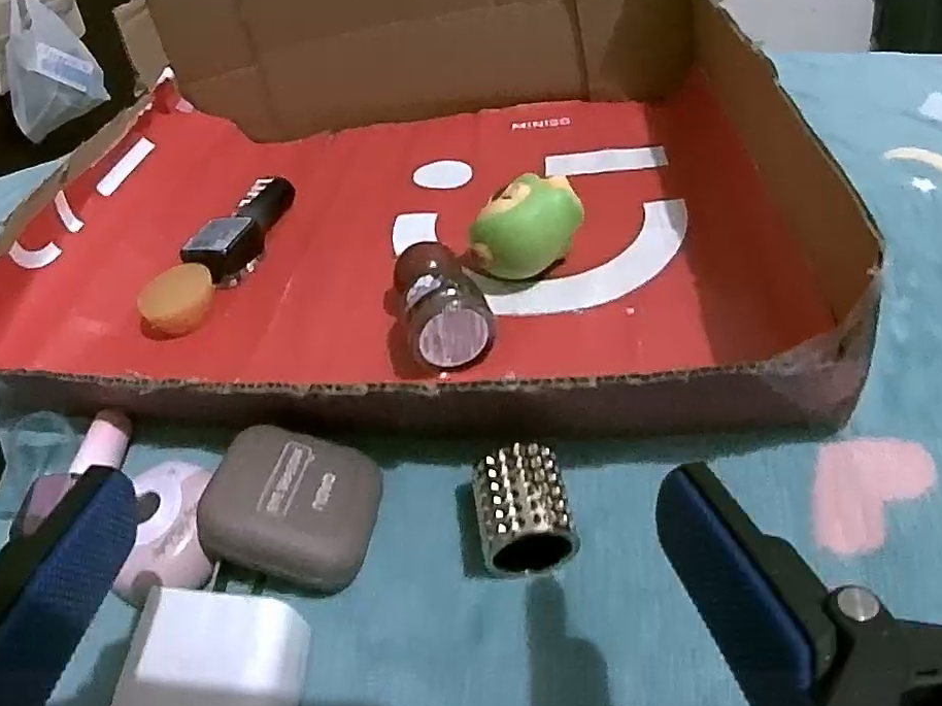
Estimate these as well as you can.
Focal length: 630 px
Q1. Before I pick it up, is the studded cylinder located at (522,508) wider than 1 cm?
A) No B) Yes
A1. B) Yes

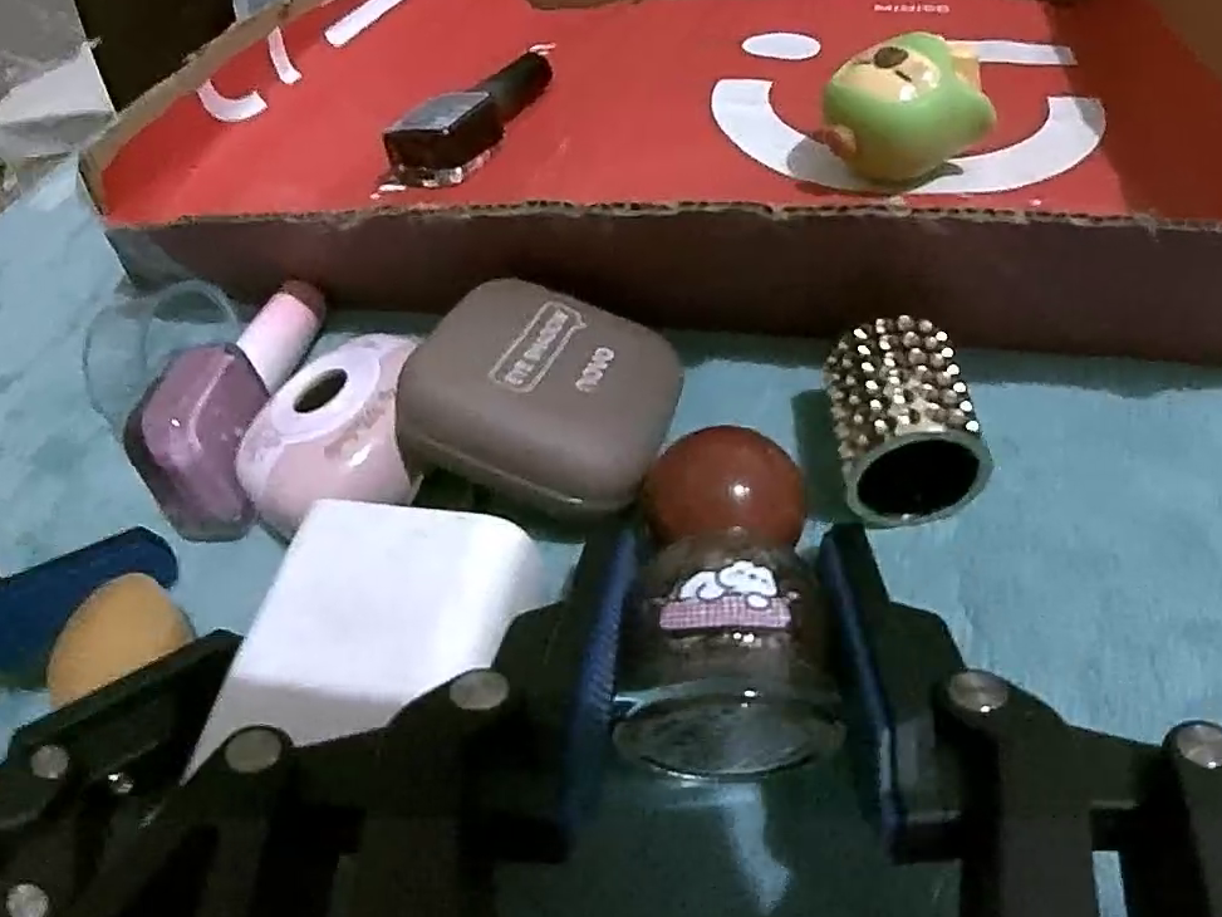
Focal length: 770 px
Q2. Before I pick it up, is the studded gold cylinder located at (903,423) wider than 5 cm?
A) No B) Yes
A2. A) No

